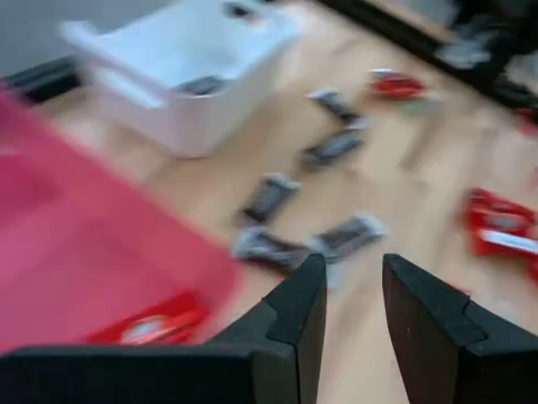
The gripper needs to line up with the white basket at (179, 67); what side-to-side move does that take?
Left by 17.7 cm

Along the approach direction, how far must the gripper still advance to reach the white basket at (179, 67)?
35.1 cm

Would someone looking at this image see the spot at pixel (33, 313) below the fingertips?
Yes

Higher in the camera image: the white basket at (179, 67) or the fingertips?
The white basket at (179, 67)

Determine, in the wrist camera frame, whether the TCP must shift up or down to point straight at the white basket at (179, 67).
Up

